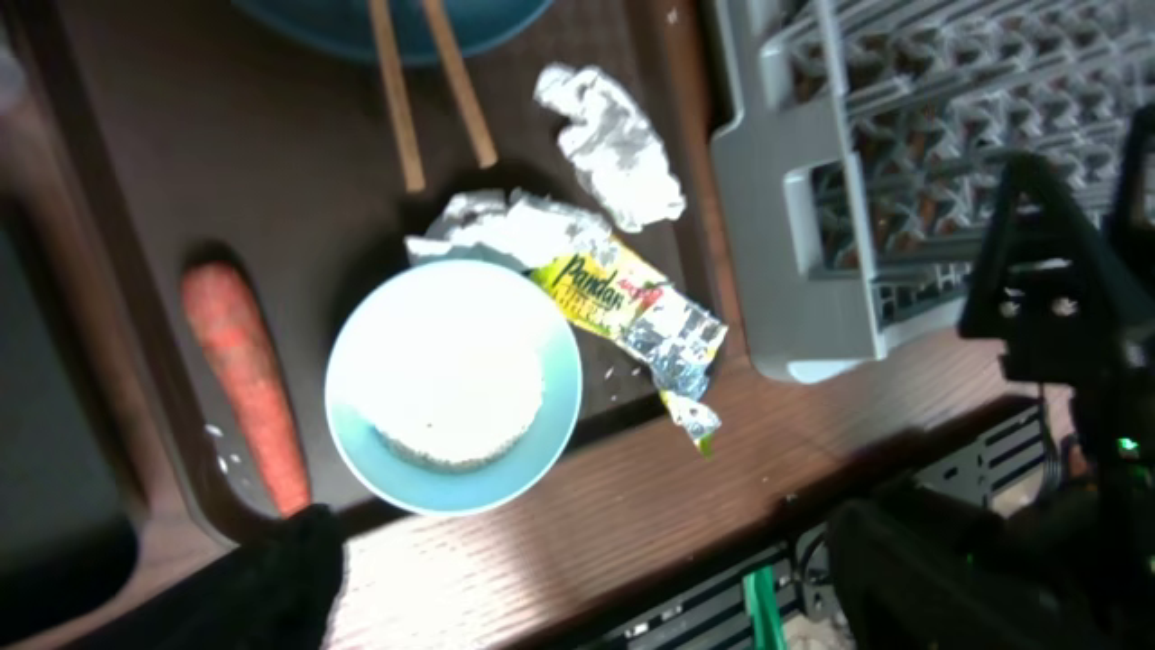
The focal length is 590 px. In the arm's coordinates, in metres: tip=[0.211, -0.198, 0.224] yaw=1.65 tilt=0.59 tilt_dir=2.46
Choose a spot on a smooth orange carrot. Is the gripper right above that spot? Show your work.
Smooth orange carrot: pixel (244, 378)
Spot straight below the gripper: (398, 376)
Gap right in the image ≈ -0.067 m
Gap up in the image ≈ 0.003 m
Image right, in the arm's axes = (cos(yaw), sin(yaw)) = (cos(1.65), sin(1.65)) = (-0.079, 0.997)
Image up, in the arm's axes = (-sin(yaw), cos(yaw)) = (-0.997, -0.079)
Move = gap right * image right + gap up * image up = -0.067 * (-0.079, 0.997) + 0.003 * (-0.997, -0.079) = (0.002, -0.067) m
Goal = tip + move = (0.211, -0.198) + (0.002, -0.067) = (0.213, -0.265) m
Length of the move = sqrt(0.002^2 + (-0.067)^2) = 0.067 m
Lined up (within 0.02 m)? 0.067 >= 0.02, so no
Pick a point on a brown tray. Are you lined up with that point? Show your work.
Brown tray: pixel (181, 147)
Spot straight below the gripper: (398, 376)
Gap right in the image ≈ -0.093 m
Gap up in the image ≈ 0.107 m
Image right, in the arm's axes = (cos(yaw), sin(yaw)) = (cos(1.65), sin(1.65)) = (-0.079, 0.997)
Image up, in the arm's axes = (-sin(yaw), cos(yaw)) = (-0.997, -0.079)
Move = gap right * image right + gap up * image up = -0.093 * (-0.079, 0.997) + 0.107 * (-0.997, -0.079) = (-0.099, -0.101) m
Goal = tip + move = (0.211, -0.198) + (-0.099, -0.101) = (0.112, -0.299) m
Length of the move = sqrt((-0.099)^2 + (-0.101)^2) = 0.141 m
Lined up (within 0.02 m)? 0.141 >= 0.02, so no
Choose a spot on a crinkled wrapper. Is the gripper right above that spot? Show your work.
Crinkled wrapper: pixel (630, 316)
Spot straight below the gripper: (398, 376)
Gap right in the image ≈ 0.130 m
Gap up in the image ≈ 0.030 m
Image right, in the arm's axes = (cos(yaw), sin(yaw)) = (cos(1.65), sin(1.65)) = (-0.079, 0.997)
Image up, in the arm's axes = (-sin(yaw), cos(yaw)) = (-0.997, -0.079)
Move = gap right * image right + gap up * image up = 0.130 * (-0.079, 0.997) + 0.030 * (-0.997, -0.079) = (-0.040, 0.127) m
Goal = tip + move = (0.211, -0.198) + (-0.040, 0.127) = (0.171, -0.071) m
Length of the move = sqrt((-0.040)^2 + 0.127^2) = 0.133 m
Lined up (within 0.02 m)? 0.133 >= 0.02, so no
